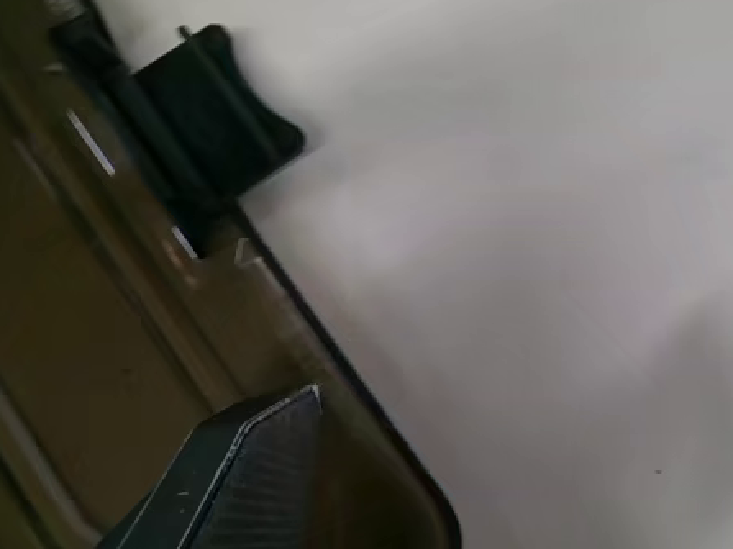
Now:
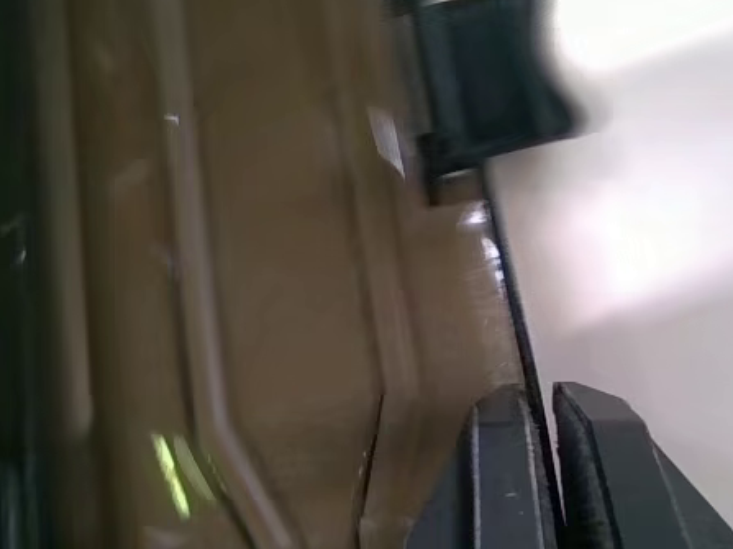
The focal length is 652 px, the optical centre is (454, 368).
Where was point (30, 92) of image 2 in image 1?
out of view
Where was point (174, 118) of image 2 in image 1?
out of view
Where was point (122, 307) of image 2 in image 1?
out of view
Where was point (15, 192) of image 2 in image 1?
out of view
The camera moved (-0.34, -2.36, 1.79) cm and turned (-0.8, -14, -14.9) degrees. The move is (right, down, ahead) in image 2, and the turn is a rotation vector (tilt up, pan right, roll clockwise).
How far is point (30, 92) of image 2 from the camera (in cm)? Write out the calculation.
Match in image 1: out of view, so can't triangulate
Depth ≈ 11.5 cm
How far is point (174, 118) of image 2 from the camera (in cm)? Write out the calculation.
Match in image 1: out of view, so can't triangulate
Depth ≈ 11.8 cm
